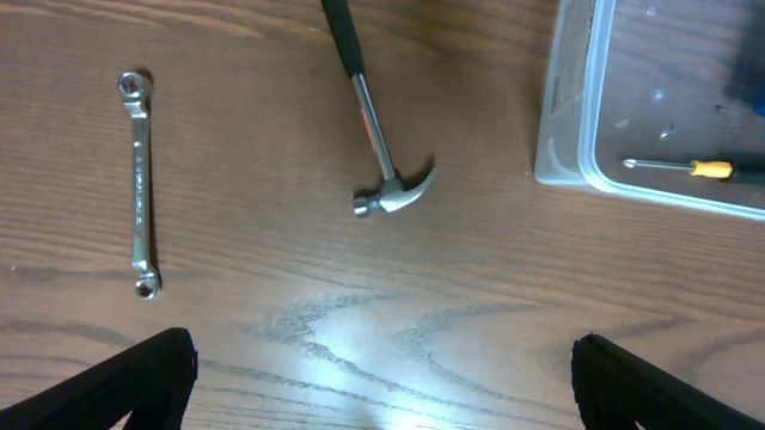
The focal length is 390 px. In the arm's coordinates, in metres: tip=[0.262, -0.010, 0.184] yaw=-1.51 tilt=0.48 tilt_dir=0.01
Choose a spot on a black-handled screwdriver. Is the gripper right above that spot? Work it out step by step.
Black-handled screwdriver: pixel (732, 172)
Where the gripper would land: (377, 265)
Offset right in the image ≈ 0.262 m
Offset up in the image ≈ 0.071 m
Image right, in the arm's axes = (cos(yaw), sin(yaw)) = (cos(-1.51), sin(-1.51)) = (0.061, -0.998)
Image up, in the arm's axes = (-sin(yaw), cos(yaw)) = (0.998, 0.061)
Move = offset right × image right + offset up × image up = 0.262 × (0.061, -0.998) + 0.071 × (0.998, 0.061) = (0.087, -0.257) m
Goal = tip + move = (0.262, -0.010) + (0.087, -0.257) = (0.349, -0.267) m
Distance to move = √(0.087² + (-0.257)²) = 0.271 m
Lined up (within 0.02 m)? 0.271 ≥ 0.02, so no
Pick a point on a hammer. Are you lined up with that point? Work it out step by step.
Hammer: pixel (391, 197)
Where the gripper would land: (377, 265)
Offset right in the image ≈ 0.010 m
Offset up in the image ≈ 0.050 m
Image right, in the arm's axes = (cos(yaw), sin(yaw)) = (cos(-1.51), sin(-1.51)) = (0.061, -0.998)
Image up, in the arm's axes = (-sin(yaw), cos(yaw)) = (0.998, 0.061)
Move = offset right × image right + offset up × image up = 0.010 × (0.061, -0.998) + 0.050 × (0.998, 0.061) = (0.051, -0.007) m
Goal = tip + move = (0.262, -0.010) + (0.051, -0.007) = (0.313, -0.017) m
Distance to move = √(0.051² + (-0.007)²) = 0.051 m
Lined up (within 0.02 m)? 0.051 ≥ 0.02, so no
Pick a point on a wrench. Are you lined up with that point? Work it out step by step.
Wrench: pixel (134, 85)
Where the gripper would land: (377, 265)
Offset right in the image ≈ -0.181 m
Offset up in the image ≈ 0.133 m
Image right, in the arm's axes = (cos(yaw), sin(yaw)) = (cos(-1.51), sin(-1.51)) = (0.061, -0.998)
Image up, in the arm's axes = (-sin(yaw), cos(yaw)) = (0.998, 0.061)
Move = offset right × image right + offset up × image up = -0.181 × (0.061, -0.998) + 0.133 × (0.998, 0.061) = (0.122, 0.189) m
Goal = tip + move = (0.262, -0.010) + (0.122, 0.189) = (0.384, 0.179) m
Distance to move = √(0.122² + 0.189²) = 0.225 m
Lined up (within 0.02 m)? 0.225 ≥ 0.02, so no
